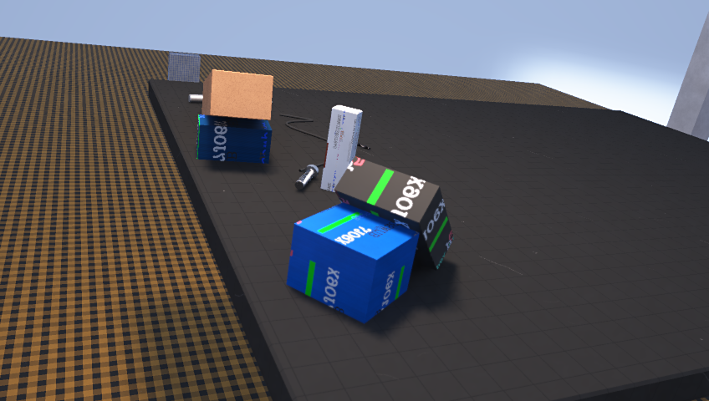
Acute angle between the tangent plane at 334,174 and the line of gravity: 0 degrees
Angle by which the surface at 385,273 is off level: 90 degrees
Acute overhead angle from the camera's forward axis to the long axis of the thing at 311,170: 8 degrees
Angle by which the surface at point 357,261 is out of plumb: 0 degrees
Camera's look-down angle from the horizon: 22 degrees
